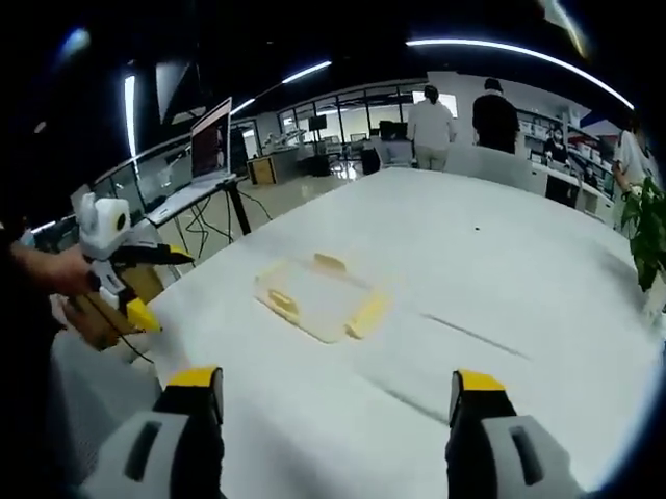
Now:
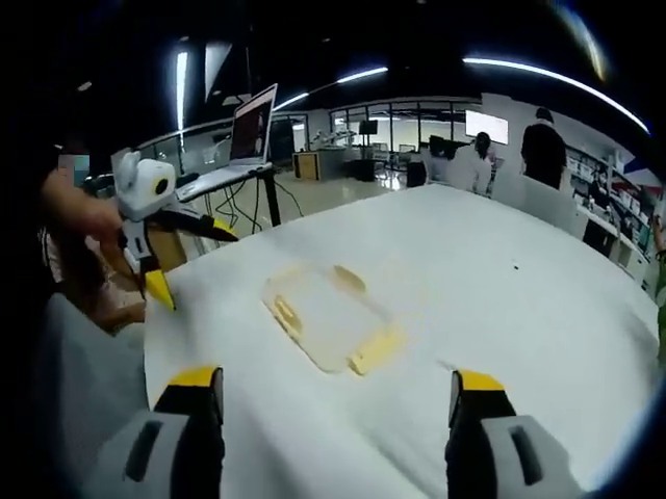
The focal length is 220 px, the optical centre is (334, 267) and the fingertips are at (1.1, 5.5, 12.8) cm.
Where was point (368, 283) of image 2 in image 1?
[347, 263]
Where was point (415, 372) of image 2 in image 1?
[406, 327]
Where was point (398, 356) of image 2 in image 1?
[387, 317]
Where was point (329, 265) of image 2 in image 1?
[310, 254]
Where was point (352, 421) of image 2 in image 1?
[357, 376]
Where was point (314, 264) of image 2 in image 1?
[295, 256]
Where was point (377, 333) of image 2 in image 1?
[365, 303]
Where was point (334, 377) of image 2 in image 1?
[335, 345]
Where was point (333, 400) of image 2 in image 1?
[337, 364]
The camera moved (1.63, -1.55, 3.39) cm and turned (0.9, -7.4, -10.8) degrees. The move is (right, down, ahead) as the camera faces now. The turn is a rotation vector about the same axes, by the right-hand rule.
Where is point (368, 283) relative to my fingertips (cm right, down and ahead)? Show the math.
In image 1: (347, 263)
Lens distortion: small
Corrected for the turn = (347, 263) rotated by (-0.9, 7.4, 10.8) degrees = (376, 272)
Shift in y = 272 - 283 = -11 px
Pixels from centre = 272 - 267 = 5 px
Depth = (focal length × move down - pixels from centre × move ahead) / shift = (220 × (-1.55) - 5 × 3.39) / (-11) = (-341 - 16.95) / (-11) = -357.95 / (-11) = 32.5 cm
Right of the camera ≈ 5.2 cm
Down from the camera ≈ 2.4 cm
Offset = (right, down, depth) - fingertips = (5.2, 2.4, 32.5) - (1.1, 5.5, 12.8) = (4.1, -3.1, 19.7) cm
Is that point where the fingertips would close? no
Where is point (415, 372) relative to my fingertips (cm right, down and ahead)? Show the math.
In image 1: (406, 327)
Lens distortion: too large to triangulate
Estimated depth ≈ 19.1 cm
Right of the camera ≈ 8.2 cm
Down from the camera ≈ 10.6 cm
Offset = (right, down, depth) - fingertips = (8.2, 10.6, 19.1) - (1.1, 5.5, 12.8) = (7.1, 5.1, 6.3) cm
Is that point where the fingertips would close? no
